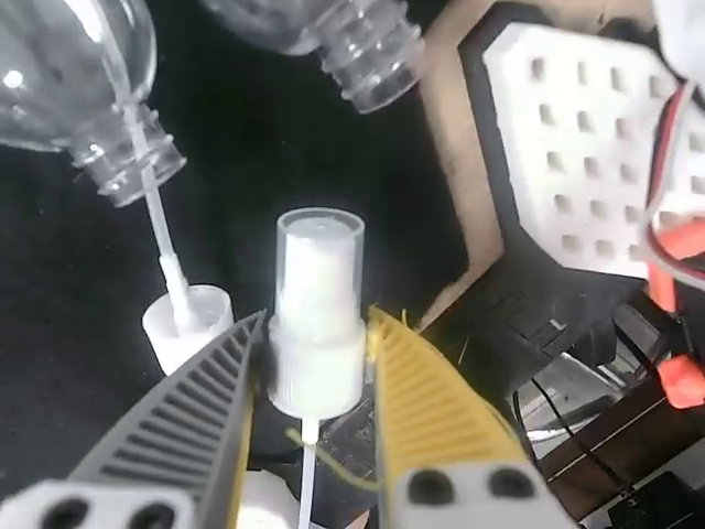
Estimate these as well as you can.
[INFO] range to point x=345, y=233: 11.0 centimeters
[INFO] point x=115, y=465 distance from lens: 8.0 centimeters
[INFO] point x=38, y=304 camera depth: 14.9 centimeters
[INFO] range point x=505, y=362 to point x=238, y=111: 10.8 centimeters
[INFO] range to point x=505, y=362: 15.7 centimeters
[INFO] lens-to-point x=185, y=39 distance: 12.1 centimeters
[INFO] point x=142, y=269 → point x=115, y=465 length: 7.4 centimeters
[INFO] camera depth of point x=238, y=111: 12.7 centimeters
